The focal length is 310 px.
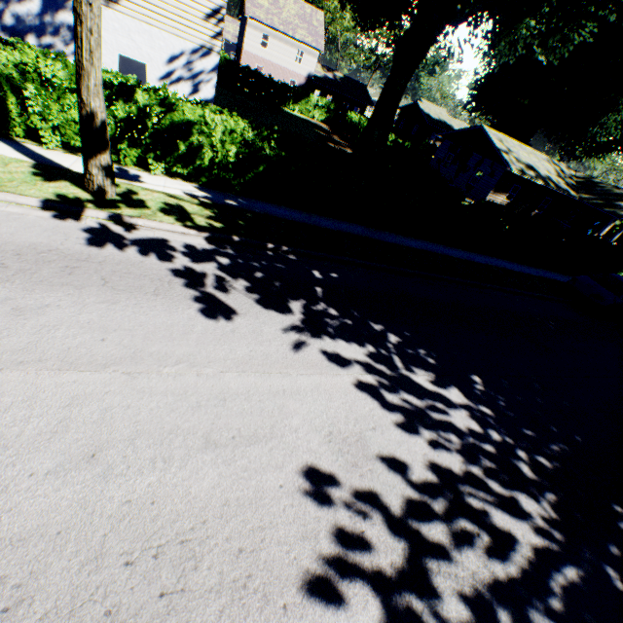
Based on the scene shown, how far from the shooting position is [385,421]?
5.33m

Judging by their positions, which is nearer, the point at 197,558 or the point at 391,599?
the point at 197,558

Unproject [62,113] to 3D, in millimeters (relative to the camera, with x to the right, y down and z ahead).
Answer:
(-6681, -5321, 8367)

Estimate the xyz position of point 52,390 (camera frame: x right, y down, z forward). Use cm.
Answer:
(-324, 99, 389)

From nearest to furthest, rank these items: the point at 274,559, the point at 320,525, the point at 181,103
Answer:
the point at 274,559 → the point at 320,525 → the point at 181,103

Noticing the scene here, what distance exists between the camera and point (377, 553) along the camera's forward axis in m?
3.74

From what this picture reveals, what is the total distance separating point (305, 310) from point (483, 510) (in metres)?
4.70

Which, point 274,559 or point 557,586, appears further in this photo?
point 557,586

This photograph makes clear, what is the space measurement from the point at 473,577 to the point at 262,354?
165 inches

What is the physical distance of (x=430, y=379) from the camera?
6641 mm

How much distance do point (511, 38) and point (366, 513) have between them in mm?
32937

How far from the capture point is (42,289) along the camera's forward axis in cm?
502

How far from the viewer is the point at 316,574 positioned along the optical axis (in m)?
3.38

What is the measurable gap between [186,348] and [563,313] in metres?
15.0

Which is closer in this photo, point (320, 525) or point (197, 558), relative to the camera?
point (197, 558)

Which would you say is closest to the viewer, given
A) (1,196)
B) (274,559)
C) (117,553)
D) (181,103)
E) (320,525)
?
(117,553)

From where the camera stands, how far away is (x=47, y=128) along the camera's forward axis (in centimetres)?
833

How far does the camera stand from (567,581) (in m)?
4.24

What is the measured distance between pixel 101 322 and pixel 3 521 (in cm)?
273

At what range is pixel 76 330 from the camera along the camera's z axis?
4.66m

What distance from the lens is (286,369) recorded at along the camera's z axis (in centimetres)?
548

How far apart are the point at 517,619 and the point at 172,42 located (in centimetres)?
1567

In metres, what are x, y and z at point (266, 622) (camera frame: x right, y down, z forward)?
(-0.43, 2.96, 2.96)
